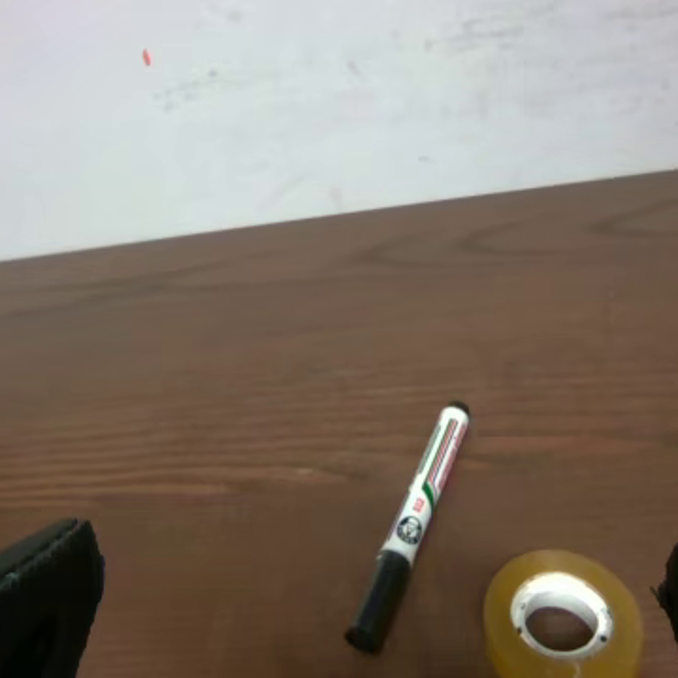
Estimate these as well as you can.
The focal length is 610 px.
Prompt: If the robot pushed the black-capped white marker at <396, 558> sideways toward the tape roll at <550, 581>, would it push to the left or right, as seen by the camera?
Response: Right

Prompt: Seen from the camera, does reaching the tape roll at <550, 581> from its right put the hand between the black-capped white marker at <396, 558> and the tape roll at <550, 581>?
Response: No

